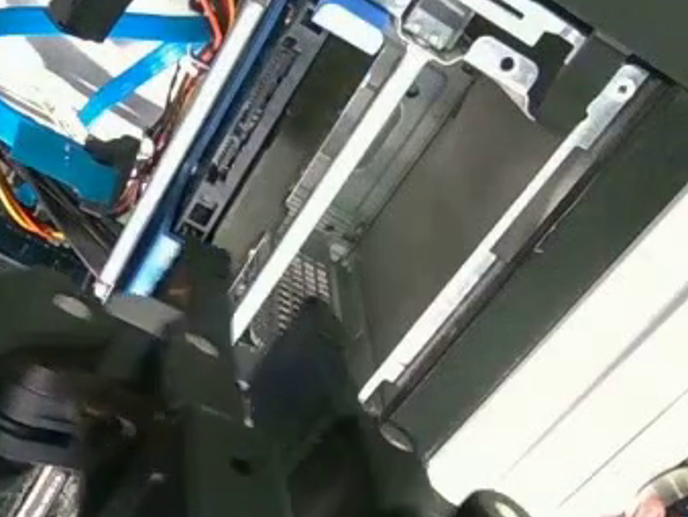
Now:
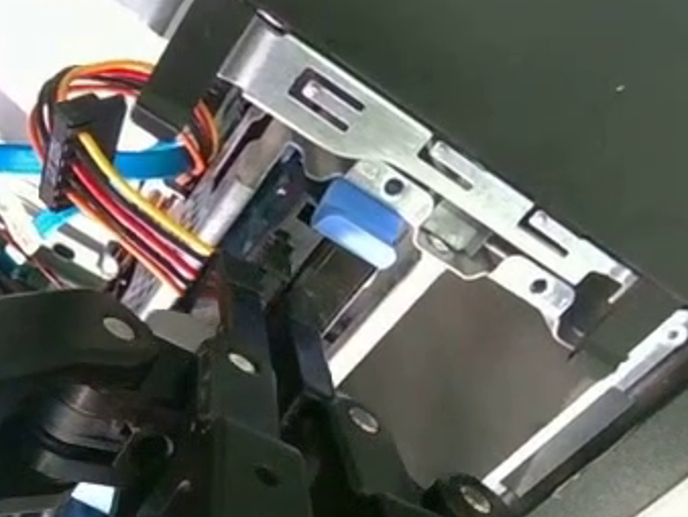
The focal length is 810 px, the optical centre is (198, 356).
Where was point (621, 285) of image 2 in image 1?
[573, 46]
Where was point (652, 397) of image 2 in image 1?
[609, 150]
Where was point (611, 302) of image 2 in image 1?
[567, 64]
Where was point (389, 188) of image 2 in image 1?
out of view
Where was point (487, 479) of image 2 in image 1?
[478, 249]
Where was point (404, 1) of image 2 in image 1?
out of view
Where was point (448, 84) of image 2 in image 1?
out of view
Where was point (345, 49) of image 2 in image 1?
out of view
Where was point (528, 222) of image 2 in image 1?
out of view
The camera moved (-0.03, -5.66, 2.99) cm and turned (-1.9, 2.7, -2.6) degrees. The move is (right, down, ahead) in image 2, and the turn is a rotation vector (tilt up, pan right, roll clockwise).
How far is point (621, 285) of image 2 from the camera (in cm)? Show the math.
In image 1: (573, 46)
Lens distortion: small
Without the rotation = (573, 46) rotated by (1.9, -2.7, 2.6) degrees = (546, 38)
Parallax in y = 38 − 285 = -247 px
Pixels from centre = 38 − 356 = -318 px
Depth = (focal length × move down − pixels from centre × move ahead) ÷ parallax = (810 × (-5.66) − (-318) × 2.99) ÷ (-247) = (-4584.6 − (-950.82)) ÷ (-247) = -3633.78 ÷ (-247) = 14.7 cm
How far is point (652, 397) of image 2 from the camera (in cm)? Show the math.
In image 1: (609, 150)
Lens distortion: small
Without the rotation = (609, 150) rotated by (1.9, -2.7, 2.6) degrees = (575, 144)
Parallax in y = 144 − 397 = -253 px
Pixels from centre = 144 − 356 = -212 px
Depth = (focal length × move down − pixels from centre × move ahead) ÷ parallax = (810 × (-5.66) − (-212) × 2.99) ÷ (-253) = (-4584.6 − (-633.88)) ÷ (-253) = -3950.72 ÷ (-253) = 15.6 cm
